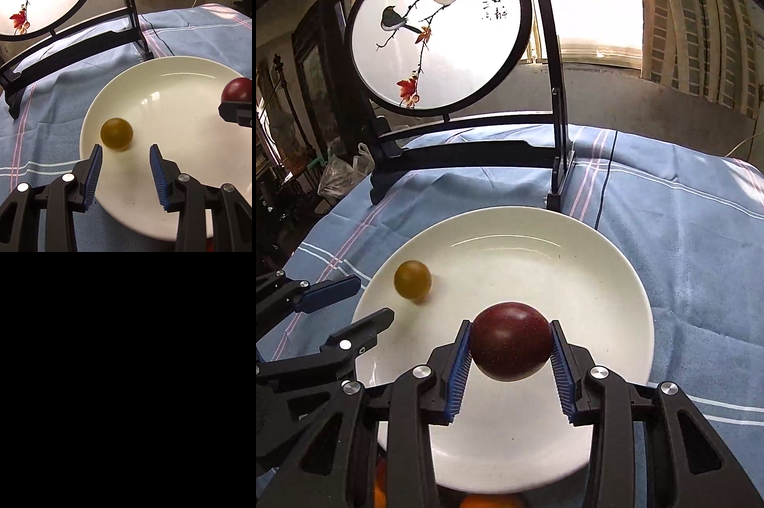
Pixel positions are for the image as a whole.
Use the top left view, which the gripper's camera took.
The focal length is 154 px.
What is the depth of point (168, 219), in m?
0.122
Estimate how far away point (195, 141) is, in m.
0.176
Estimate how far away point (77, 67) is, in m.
0.349
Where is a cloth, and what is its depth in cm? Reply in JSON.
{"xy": [40, 106], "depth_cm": 28.9}
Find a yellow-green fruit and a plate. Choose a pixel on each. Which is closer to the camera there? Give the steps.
Yellow-green fruit: pixel (116, 133), depth ≈ 16.9 cm
Plate: pixel (177, 101), depth ≈ 21.8 cm
Comparison: 16.9 < 21.8
Closer: yellow-green fruit
